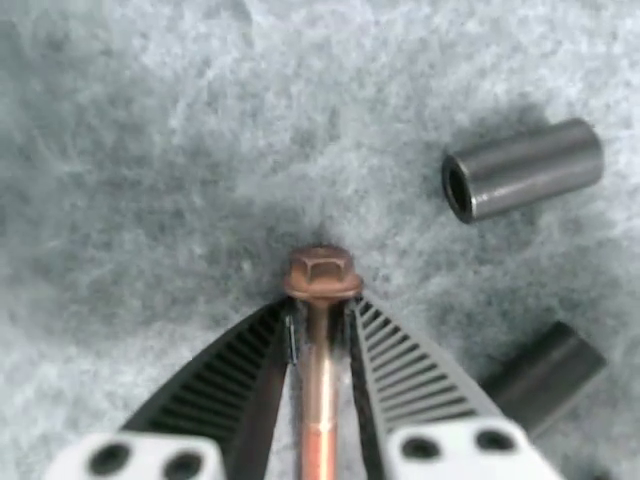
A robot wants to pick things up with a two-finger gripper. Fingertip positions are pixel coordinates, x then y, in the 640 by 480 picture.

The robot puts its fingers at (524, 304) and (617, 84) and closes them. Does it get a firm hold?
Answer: No

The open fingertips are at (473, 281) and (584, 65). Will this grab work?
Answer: Yes

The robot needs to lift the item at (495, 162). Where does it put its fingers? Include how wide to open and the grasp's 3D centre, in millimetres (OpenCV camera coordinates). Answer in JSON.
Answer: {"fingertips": [[493, 87], [532, 245]], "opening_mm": 40, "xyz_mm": [47, -18, 111]}

